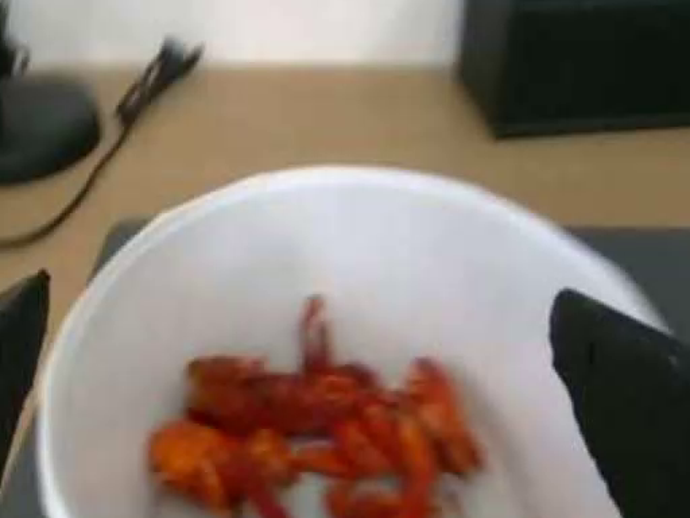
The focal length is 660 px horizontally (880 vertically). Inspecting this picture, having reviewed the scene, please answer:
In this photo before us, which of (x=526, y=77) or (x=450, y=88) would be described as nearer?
(x=526, y=77)

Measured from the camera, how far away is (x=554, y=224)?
523 millimetres

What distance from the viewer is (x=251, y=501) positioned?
0.969ft

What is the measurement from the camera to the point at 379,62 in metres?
0.746

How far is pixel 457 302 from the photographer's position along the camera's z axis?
0.340m

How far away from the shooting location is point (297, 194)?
0.348m

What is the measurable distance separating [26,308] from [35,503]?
0.235 metres

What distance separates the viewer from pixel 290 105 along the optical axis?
66.8 cm

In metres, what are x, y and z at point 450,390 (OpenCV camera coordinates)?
(0.049, 0.048, 0.325)

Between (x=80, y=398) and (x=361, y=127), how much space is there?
0.425 meters

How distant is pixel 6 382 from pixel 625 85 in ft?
1.947

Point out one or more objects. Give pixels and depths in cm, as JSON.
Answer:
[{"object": "bowl", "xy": [356, 231], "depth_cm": 35.3}]

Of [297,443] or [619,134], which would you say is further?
[619,134]

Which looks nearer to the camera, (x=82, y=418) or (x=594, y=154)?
(x=82, y=418)

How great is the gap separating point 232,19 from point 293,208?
42.7 cm

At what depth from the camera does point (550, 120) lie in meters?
0.607

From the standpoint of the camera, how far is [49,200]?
52.0 cm

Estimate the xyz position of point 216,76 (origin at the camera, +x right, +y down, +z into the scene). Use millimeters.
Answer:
(-144, -151, 719)
